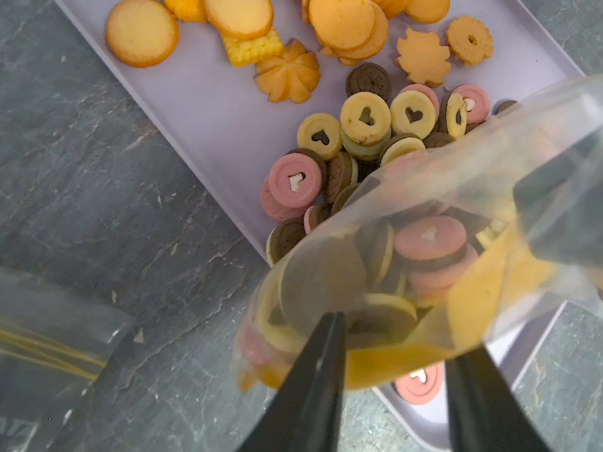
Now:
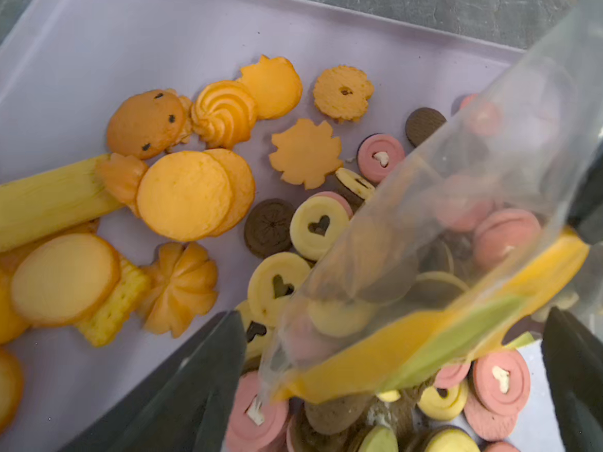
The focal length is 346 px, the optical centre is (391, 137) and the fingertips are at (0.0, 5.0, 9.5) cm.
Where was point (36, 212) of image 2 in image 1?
out of view
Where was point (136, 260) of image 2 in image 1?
[279, 34]
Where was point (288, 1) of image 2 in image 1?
out of view
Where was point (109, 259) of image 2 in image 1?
[268, 17]
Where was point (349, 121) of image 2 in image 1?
[462, 60]
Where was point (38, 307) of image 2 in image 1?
[218, 9]
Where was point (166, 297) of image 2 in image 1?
[283, 70]
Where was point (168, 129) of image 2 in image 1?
out of view
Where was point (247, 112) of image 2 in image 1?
out of view
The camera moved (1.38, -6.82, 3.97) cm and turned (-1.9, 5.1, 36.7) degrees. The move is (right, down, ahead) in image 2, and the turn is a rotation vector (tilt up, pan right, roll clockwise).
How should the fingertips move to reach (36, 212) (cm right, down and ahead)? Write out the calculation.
Same point in image 1: out of view, so can't triangulate
Depth: about 17.2 cm
Right of the camera: about -17.7 cm
Down from the camera: about 3.5 cm
Offset = (right, down, depth) - fingertips = (-17.7, 3.5, 17.2) - (0.0, 5.0, 9.5) = (-17.7, -1.5, 7.7) cm
Would closing now pinch that exact spot? no
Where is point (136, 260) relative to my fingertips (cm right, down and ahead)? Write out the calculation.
Same point in image 1: (279, 34)
Lens distortion: small, but non-square pixels can throw off triangulation
Depth: about 19.0 cm
Right of the camera: about -14.1 cm
Down from the camera: about 6.4 cm
Offset = (right, down, depth) - fingertips = (-14.1, 6.4, 19.0) - (0.0, 5.0, 9.5) = (-14.1, 1.4, 9.5) cm
Would closing now pinch that exact spot? no
